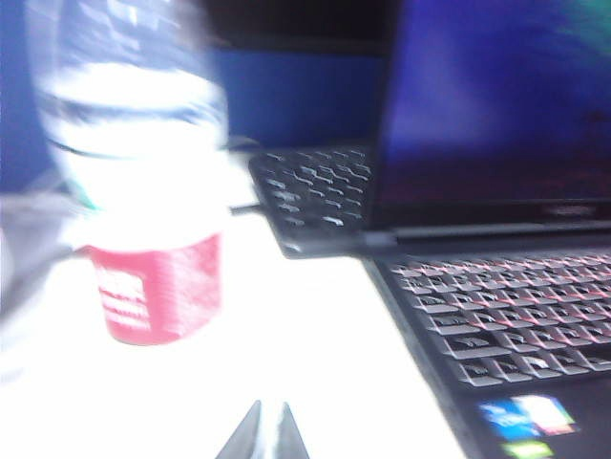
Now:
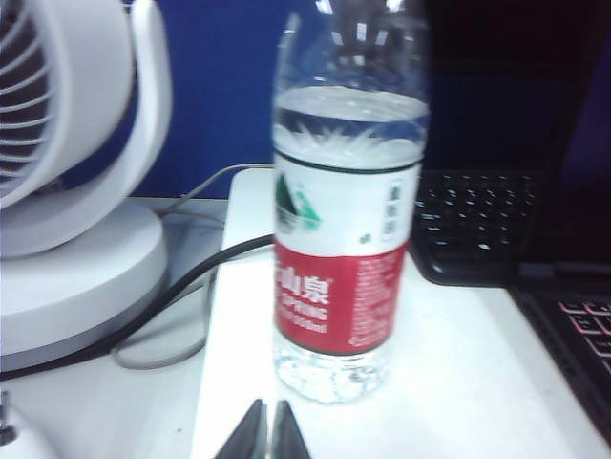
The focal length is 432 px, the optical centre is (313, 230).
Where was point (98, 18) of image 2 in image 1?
out of view
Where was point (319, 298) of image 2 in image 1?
[137, 296]
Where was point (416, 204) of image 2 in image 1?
[277, 185]
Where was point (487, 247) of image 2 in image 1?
[341, 222]
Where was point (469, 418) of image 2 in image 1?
[312, 387]
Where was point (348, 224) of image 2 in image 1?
[150, 217]
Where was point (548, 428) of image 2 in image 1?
[382, 385]
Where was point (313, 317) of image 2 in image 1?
[136, 315]
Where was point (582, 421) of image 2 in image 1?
[413, 374]
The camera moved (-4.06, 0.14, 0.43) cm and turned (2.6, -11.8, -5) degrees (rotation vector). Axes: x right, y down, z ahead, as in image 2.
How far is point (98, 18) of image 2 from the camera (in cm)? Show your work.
Same point in image 1: out of view, so can't triangulate
Depth by eye ≈ 26.0 cm
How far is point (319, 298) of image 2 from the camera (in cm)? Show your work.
Same point in image 1: (137, 296)
Lens distortion: small
Without the rotation = (137, 296) rotated by (-2.6, 11.8, 5) degrees = (228, 301)
Parallax in x = 228 - 319 = -91 px
Pixels from centre = 228 - 313 = -85 px
Depth = (focal length * move right - pixels from centre * move ahead) / parallax = (432 * (-4.06) - (-85) * 0.43) / (-91) = (-1753.92 - (-36.55)) / (-91) = -1717.37 / (-91) = 18.9 cm
